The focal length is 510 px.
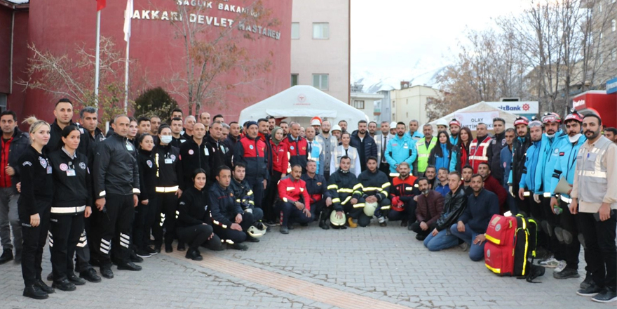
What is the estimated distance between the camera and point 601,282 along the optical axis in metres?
6.00

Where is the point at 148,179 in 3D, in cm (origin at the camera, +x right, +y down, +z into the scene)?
(-240, 37, 772)

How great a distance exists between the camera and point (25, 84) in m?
22.9

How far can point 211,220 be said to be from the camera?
8430mm

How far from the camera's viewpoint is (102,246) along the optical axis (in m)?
6.82

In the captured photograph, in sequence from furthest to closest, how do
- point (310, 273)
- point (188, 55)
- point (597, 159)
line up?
point (188, 55)
point (310, 273)
point (597, 159)

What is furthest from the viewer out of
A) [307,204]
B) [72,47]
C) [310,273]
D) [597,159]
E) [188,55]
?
[72,47]

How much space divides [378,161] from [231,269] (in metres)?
6.24

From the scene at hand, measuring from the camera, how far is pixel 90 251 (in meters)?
7.16

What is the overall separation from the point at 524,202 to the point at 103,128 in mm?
11281

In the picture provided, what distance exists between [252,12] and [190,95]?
12.1 ft

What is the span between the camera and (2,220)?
24.0ft

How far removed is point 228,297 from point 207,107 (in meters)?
15.8

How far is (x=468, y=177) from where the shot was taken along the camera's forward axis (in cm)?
876

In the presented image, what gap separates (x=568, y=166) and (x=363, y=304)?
3.18 meters

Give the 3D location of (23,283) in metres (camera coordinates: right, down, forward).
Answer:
(-3.49, 1.57, 6.30)

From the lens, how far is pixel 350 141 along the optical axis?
12.5 meters

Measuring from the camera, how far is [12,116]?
7215mm

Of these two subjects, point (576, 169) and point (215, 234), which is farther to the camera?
point (215, 234)

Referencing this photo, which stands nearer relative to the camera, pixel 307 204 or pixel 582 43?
pixel 307 204

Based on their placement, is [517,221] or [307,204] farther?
[307,204]

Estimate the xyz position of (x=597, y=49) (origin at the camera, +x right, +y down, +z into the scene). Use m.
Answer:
(11.72, -4.26, 20.92)

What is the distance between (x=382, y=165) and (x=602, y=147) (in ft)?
23.5
